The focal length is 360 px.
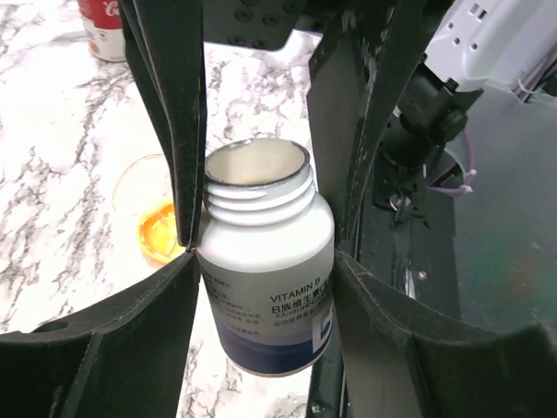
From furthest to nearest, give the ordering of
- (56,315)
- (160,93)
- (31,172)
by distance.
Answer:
(31,172), (56,315), (160,93)

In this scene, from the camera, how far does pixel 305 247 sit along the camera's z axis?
113 millimetres

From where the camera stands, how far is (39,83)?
46.2cm

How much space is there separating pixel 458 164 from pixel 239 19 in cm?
49.6

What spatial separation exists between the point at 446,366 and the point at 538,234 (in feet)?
1.826

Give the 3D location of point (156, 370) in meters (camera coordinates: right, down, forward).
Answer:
(-0.033, 0.044, 0.096)

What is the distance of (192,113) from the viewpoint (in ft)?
0.312

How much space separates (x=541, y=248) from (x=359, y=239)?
0.262m

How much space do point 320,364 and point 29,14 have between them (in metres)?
0.621

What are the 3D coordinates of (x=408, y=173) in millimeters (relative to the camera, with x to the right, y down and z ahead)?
(179, -48, 493)

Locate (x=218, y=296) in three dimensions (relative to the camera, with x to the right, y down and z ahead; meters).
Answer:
(-0.021, 0.031, 0.127)

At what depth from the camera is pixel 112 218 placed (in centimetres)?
38.0

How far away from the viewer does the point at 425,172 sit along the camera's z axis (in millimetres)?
508

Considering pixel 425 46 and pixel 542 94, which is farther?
pixel 542 94

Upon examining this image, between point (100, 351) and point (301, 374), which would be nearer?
point (100, 351)

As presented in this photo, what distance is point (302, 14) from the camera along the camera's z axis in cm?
13.7

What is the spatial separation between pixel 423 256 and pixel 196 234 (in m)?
0.377

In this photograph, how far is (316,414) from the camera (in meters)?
0.319

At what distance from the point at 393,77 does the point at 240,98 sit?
1.463ft

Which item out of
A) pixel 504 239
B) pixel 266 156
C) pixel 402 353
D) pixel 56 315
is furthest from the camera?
pixel 504 239

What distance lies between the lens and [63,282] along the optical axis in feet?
1.095

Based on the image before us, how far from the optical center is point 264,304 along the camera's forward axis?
120 mm

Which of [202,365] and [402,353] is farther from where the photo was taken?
[202,365]
